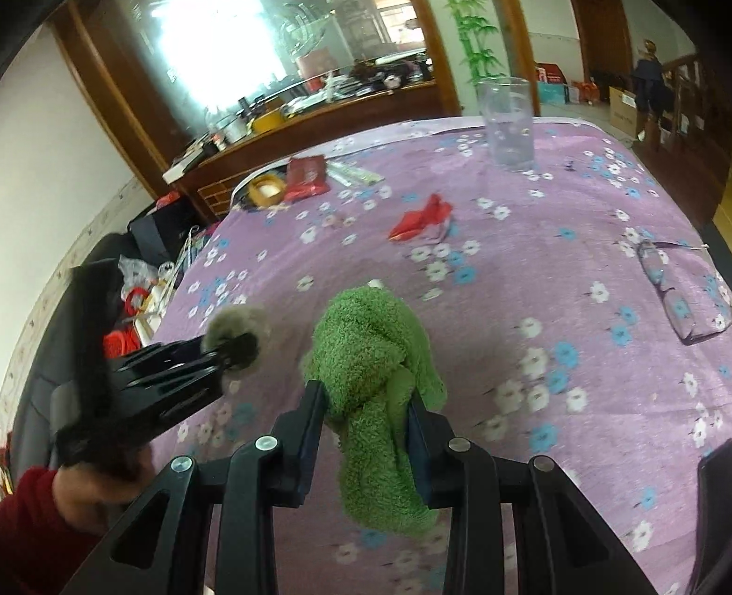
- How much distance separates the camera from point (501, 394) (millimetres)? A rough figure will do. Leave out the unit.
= 200
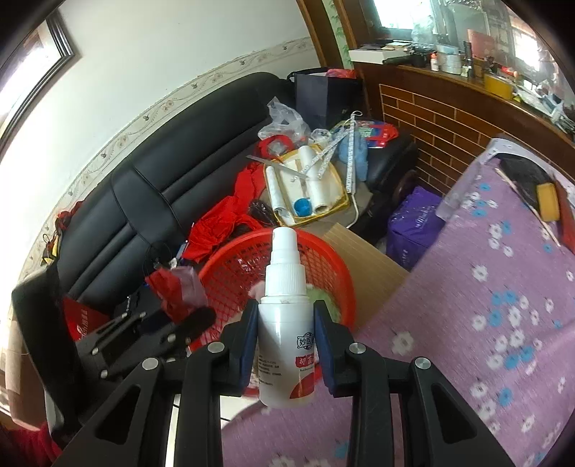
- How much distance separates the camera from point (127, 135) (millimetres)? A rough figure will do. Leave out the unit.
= 802
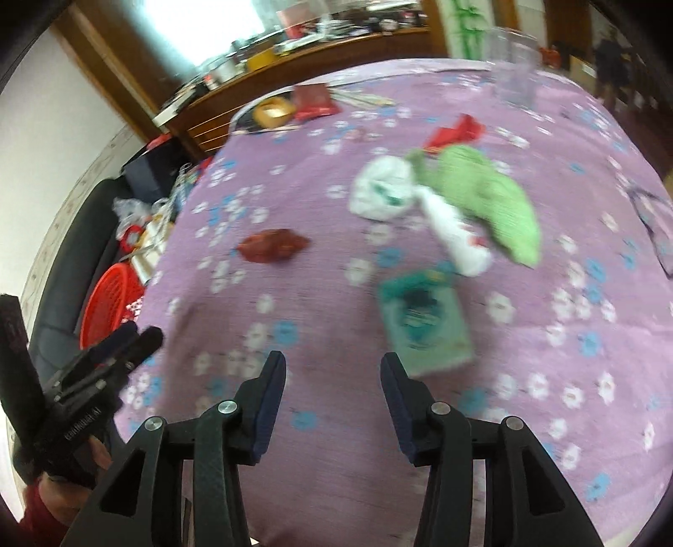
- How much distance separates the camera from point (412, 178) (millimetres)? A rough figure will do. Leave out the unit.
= 215
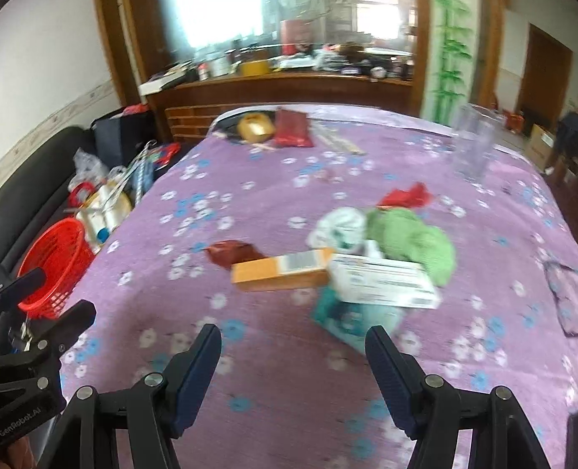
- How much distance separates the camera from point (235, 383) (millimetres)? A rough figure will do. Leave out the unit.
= 211
